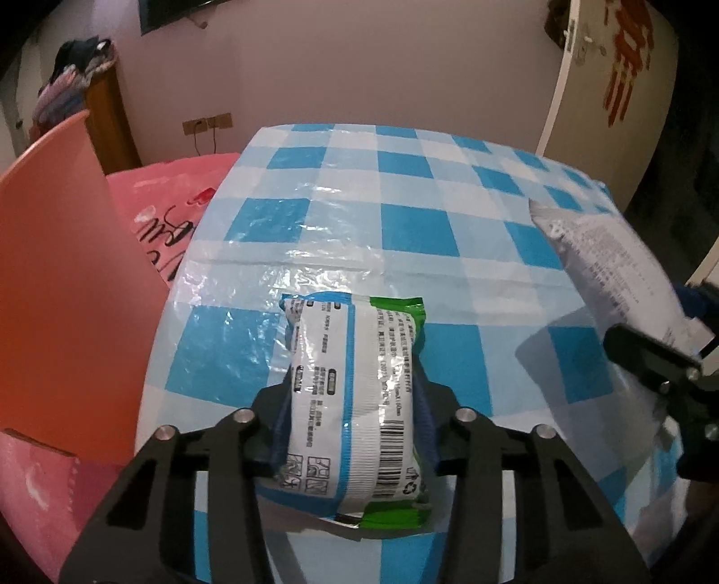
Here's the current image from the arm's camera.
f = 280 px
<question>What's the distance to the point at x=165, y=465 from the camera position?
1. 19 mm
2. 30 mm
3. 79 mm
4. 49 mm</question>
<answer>4</answer>
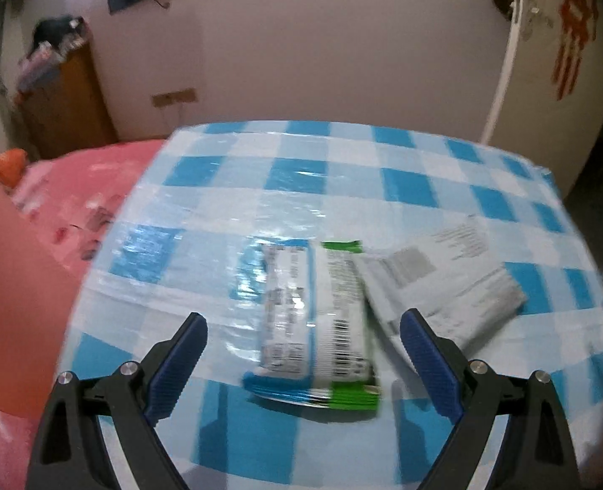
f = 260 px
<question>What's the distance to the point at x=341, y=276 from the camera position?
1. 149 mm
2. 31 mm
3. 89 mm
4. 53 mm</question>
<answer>1</answer>
